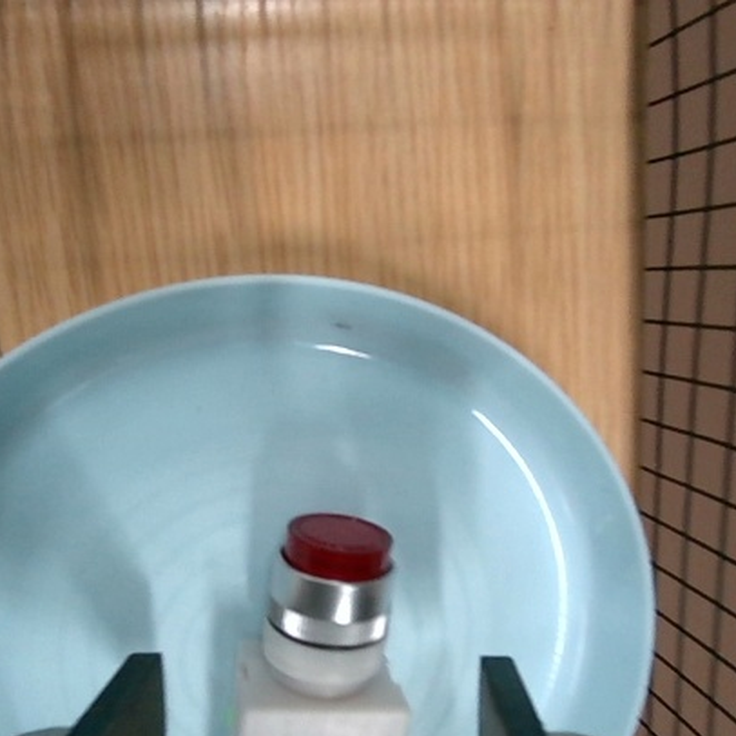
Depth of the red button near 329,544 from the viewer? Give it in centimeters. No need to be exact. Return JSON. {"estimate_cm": 15}
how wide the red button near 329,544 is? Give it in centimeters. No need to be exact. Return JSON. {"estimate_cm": 2}
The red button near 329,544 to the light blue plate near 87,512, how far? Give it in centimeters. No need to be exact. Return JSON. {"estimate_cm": 6}
